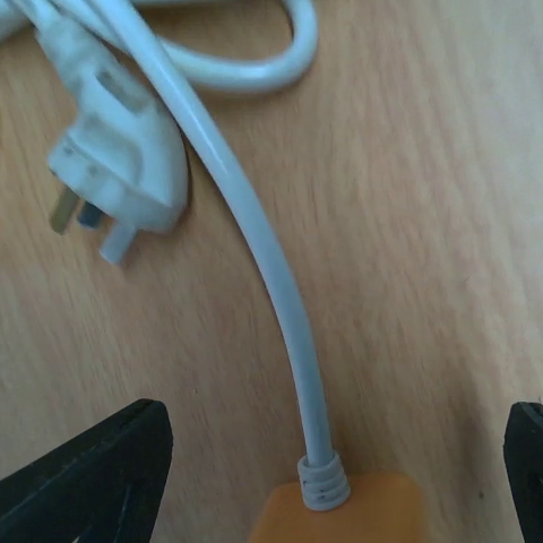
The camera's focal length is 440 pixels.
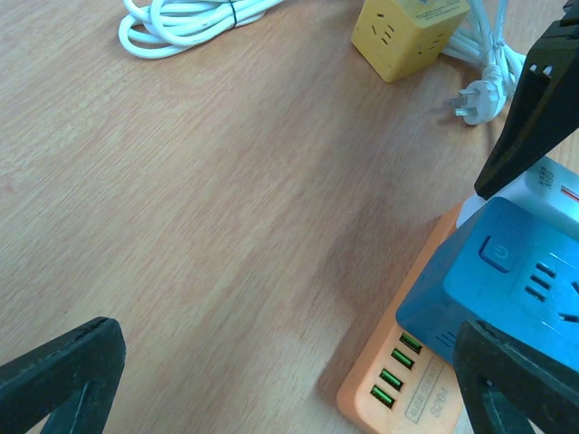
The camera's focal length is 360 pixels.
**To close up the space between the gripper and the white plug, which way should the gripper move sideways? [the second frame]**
right

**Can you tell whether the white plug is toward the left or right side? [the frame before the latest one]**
left

